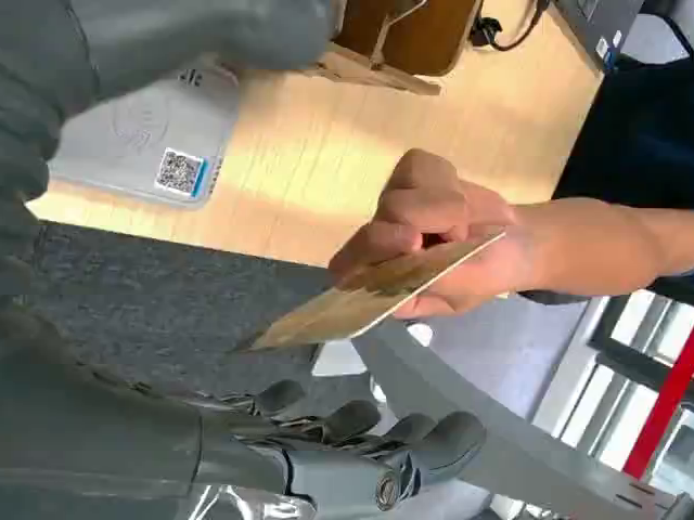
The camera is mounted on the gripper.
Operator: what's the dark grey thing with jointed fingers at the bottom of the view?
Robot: a robotic hand
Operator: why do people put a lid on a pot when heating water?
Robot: The lid keeps heat and steam in, so the water boils sooner.
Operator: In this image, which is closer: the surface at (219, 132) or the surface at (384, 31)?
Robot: The surface at (384, 31)
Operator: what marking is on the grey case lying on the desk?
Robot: It has a square black-and-white QR code with a blue strip beside it.
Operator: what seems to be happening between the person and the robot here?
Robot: A person seems to be holding a thin flat item out toward the robot's hand, maybe to pass it over.
